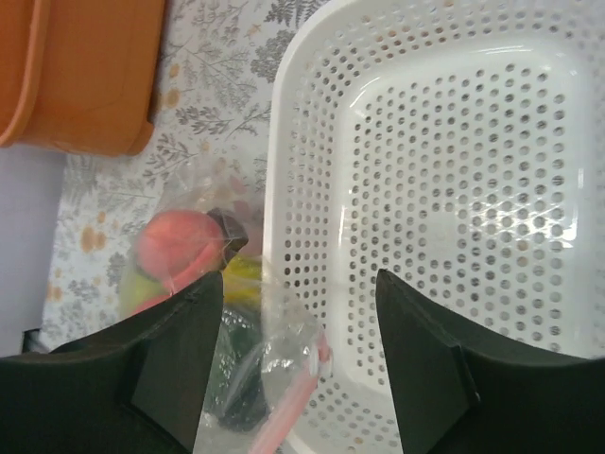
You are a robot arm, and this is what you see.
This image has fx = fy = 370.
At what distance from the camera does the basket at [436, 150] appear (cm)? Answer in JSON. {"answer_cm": 31.5}
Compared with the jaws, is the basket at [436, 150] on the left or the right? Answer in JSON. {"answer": "right"}
